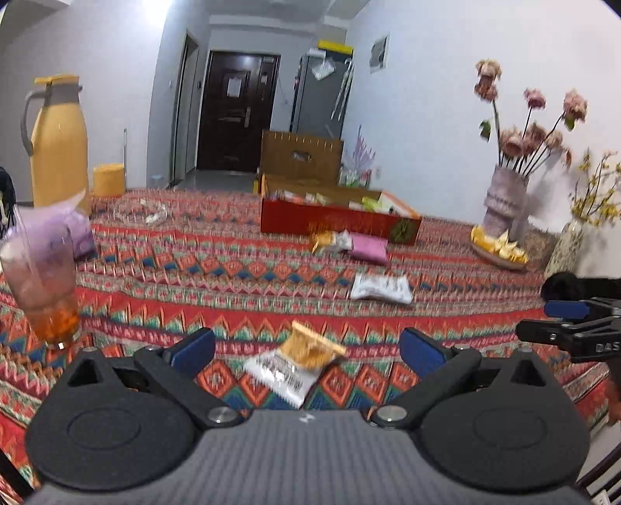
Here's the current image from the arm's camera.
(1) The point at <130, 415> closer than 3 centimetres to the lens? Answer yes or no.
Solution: No.
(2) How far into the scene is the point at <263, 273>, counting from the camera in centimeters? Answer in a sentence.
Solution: It's about 41.1 centimetres away.
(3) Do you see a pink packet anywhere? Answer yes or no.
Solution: Yes.
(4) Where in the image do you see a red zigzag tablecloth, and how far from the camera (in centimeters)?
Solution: <217, 280>, 37.4 centimetres
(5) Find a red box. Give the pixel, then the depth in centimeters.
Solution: <338, 223>, 55.0 centimetres
